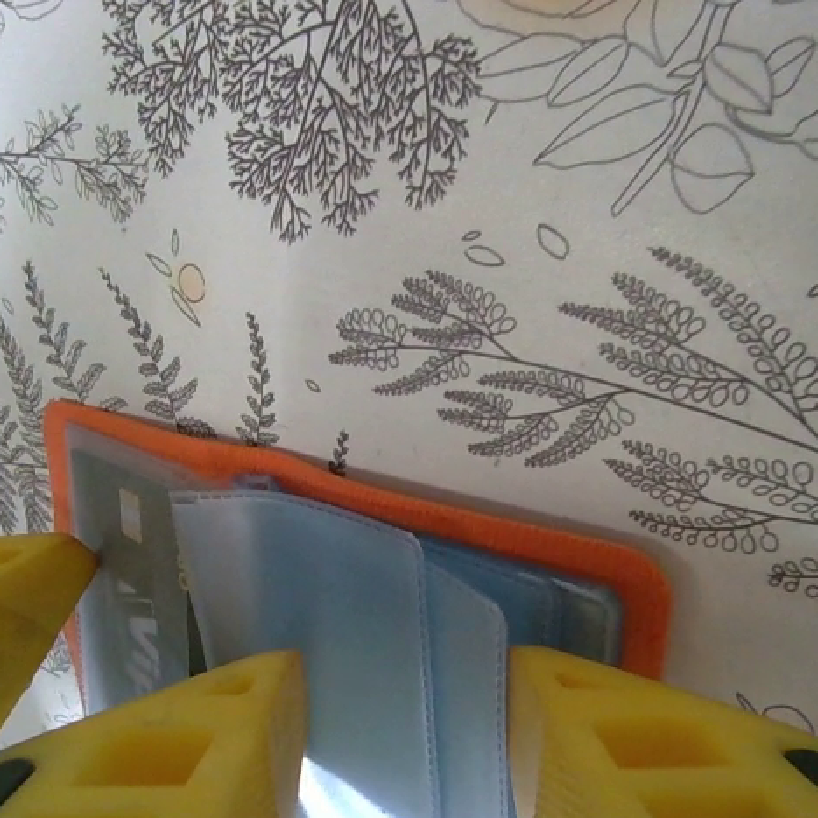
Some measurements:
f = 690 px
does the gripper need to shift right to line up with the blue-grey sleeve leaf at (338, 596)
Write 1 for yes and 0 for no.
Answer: 0
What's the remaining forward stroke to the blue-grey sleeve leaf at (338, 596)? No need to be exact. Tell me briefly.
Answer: Around 0.03 meters to go.
